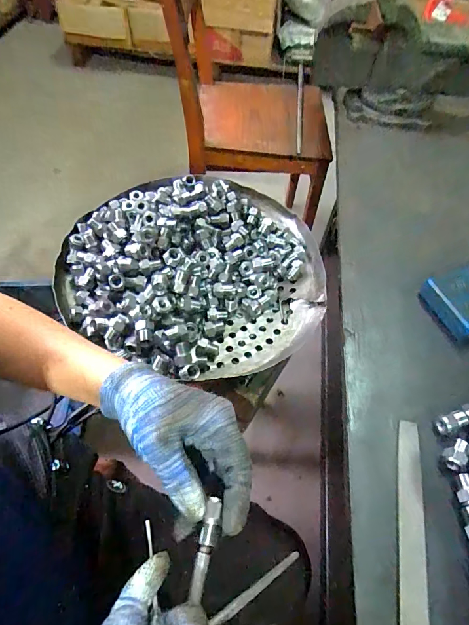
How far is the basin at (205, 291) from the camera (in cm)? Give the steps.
Opposite edges: (53, 278), (326, 278)
Real span ≈ 40.2 cm
Apparent span = 326 − 53 = 273 px
Focal length ≈ 370 px
Depth = focal length × real span / apparent span = 370 × 40.2 / 273 = 54.5 cm
